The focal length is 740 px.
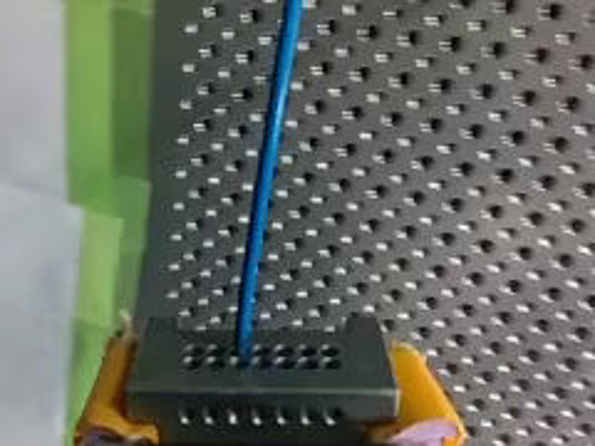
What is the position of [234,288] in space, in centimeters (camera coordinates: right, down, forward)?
(-3.8, 4.0, 44.5)

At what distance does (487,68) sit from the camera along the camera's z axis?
369mm

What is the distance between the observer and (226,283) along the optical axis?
0.446 metres

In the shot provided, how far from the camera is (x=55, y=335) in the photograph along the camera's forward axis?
49.0 centimetres

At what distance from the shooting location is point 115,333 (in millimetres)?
473

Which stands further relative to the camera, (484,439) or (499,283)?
(484,439)

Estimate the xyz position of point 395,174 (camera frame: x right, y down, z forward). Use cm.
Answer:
(5.2, -2.5, 40.1)

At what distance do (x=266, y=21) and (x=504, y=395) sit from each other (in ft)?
0.818

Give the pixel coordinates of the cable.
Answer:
(271, 164)

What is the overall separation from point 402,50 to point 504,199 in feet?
0.303

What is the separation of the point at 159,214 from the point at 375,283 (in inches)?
5.20

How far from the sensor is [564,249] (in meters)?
0.396

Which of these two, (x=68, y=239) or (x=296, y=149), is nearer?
(x=296, y=149)

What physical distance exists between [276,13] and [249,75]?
0.113ft

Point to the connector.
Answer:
[261, 370]

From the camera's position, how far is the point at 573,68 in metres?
0.362

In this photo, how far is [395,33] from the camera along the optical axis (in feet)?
1.218

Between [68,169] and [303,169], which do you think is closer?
[303,169]

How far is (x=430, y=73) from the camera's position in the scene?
37.5cm
